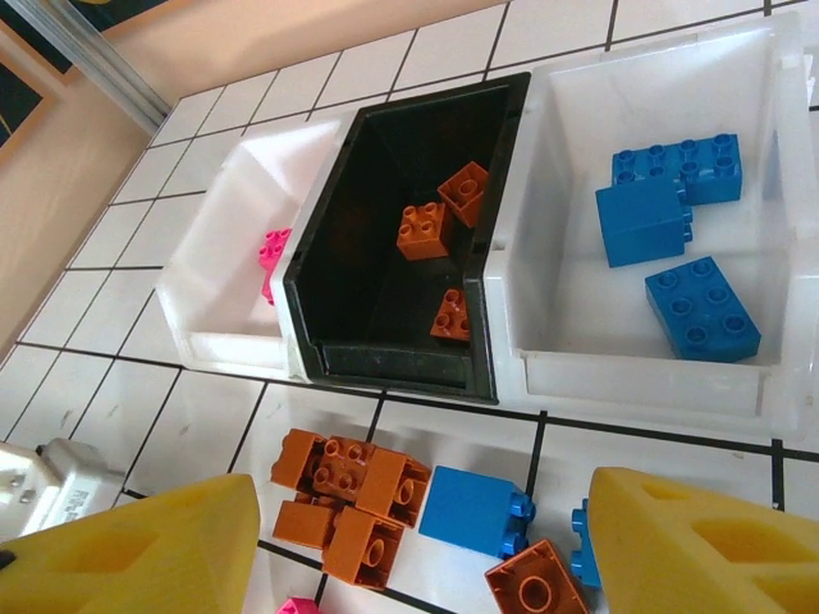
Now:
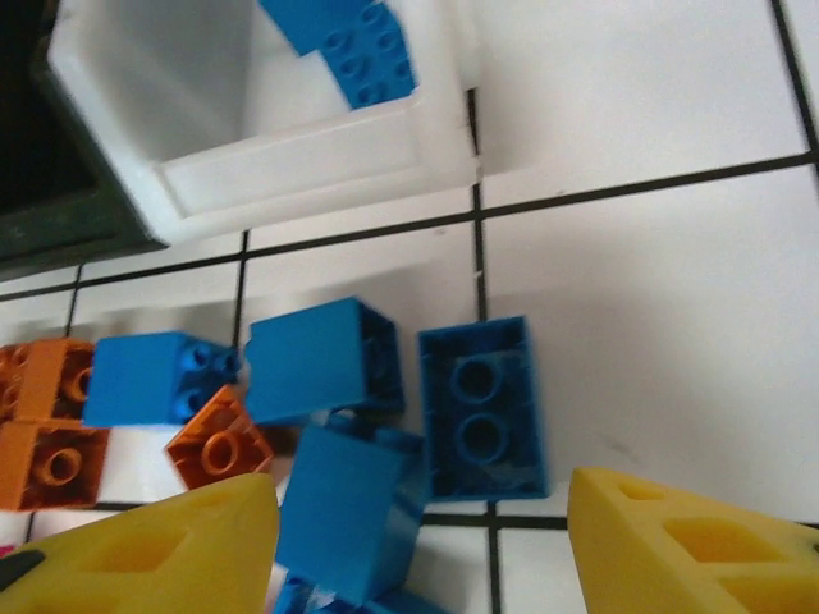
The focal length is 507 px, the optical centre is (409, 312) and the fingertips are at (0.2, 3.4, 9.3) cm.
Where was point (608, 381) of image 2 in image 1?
out of view
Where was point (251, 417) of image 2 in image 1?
[574, 575]
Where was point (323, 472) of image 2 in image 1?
out of view
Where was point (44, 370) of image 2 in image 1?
[384, 475]
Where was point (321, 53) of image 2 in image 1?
[644, 280]
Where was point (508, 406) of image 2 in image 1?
out of view
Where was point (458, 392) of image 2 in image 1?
out of view
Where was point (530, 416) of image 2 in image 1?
out of view
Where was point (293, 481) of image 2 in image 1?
out of view
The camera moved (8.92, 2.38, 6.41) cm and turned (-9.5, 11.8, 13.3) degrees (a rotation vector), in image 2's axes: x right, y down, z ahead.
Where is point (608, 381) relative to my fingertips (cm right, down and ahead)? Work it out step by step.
Match in image 1: out of view, so can't triangulate
Estimated depth ≈ 14.8 cm
Right of the camera = (x - centre x) · depth / focal length = (608 - 409) · 14.8 / 507 = 5.8 cm
Down from the camera = (y - centre y) · depth / focal length = (381 - 312) · 14.8 / 507 = 2.0 cm
From the fingertips = (right, down, depth) - fingertips = (5.8, 2.0, 14.8) - (0.2, 3.4, 9.3) = (5.6, -1.4, 5.5) cm
Between the fingers? no
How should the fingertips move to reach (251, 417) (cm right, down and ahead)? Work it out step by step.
Match in image 1: (574, 575)
Lens distortion: small
With the camera's turn undone = (574, 575) rotated by (9.5, -11.8, -13.3) degrees = (499, 438)
Shift in x = 499 - 251 = 248 px
Pixels from centre = 499 - 409 = 90 px
Depth = (focal length · move right - pixels from centre · move ahead) / shift = (507 · 8.92 - 90 · 6.41) / 248 = (4522.44 - 576.9) / 248 = 3945.54 / 248 = 15.9 cm
Right of the camera = (x - centre x) · depth / focal length = (251 - 409) · 15.9 / 507 = -5.0 cm
Down from the camera = (y - centre y) · depth / focal length = (417 - 312) · 15.9 / 507 = 3.3 cm
From the fingertips = (right, down, depth) - fingertips = (-5.0, 3.3, 15.9) - (0.2, 3.4, 9.3) = (-5.2, -0.1, 6.6) cm
Between the fingers? no
